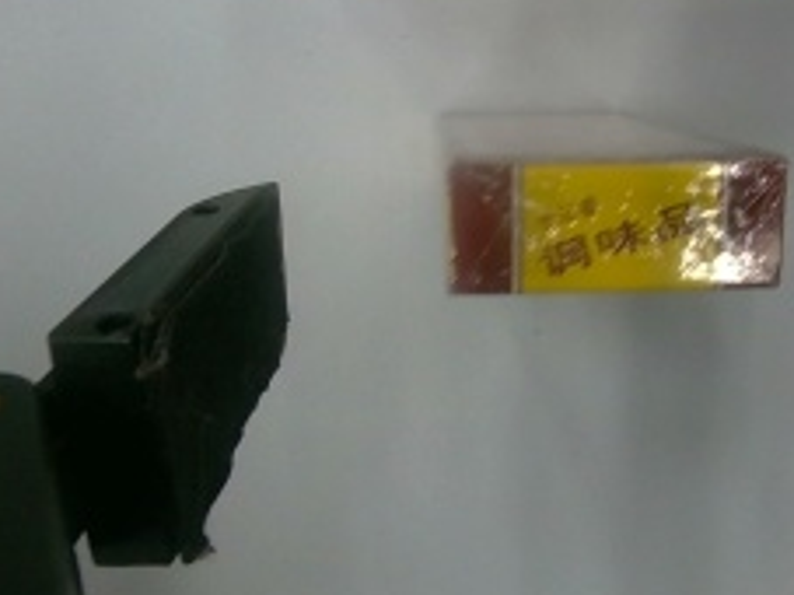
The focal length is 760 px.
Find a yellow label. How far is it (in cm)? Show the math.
Position in the image: (624, 222)
Opposite edges: (522, 229), (721, 224)
Size in pixels = √((721 − 522)² + (229 − 224)²) = 199 px
True size ≈ 3.5 cm
Distance from the camera = focal length × true size ÷ size in pixels = 760 × 3.5 ÷ 199 = 13.4 cm
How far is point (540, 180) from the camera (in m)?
0.129
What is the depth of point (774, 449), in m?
0.274
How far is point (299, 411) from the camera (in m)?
0.258
